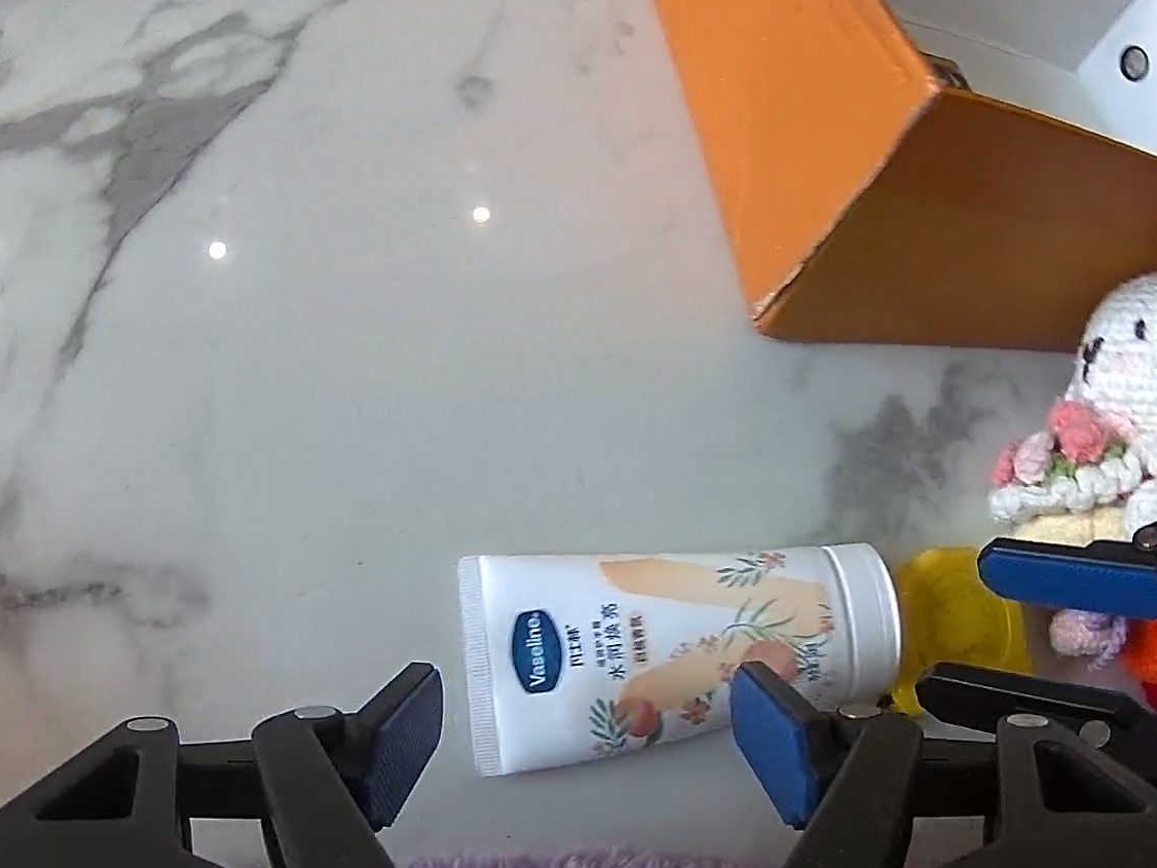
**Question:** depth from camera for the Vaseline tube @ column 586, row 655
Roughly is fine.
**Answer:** 7 inches

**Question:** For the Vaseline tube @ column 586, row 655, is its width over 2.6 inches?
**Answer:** no

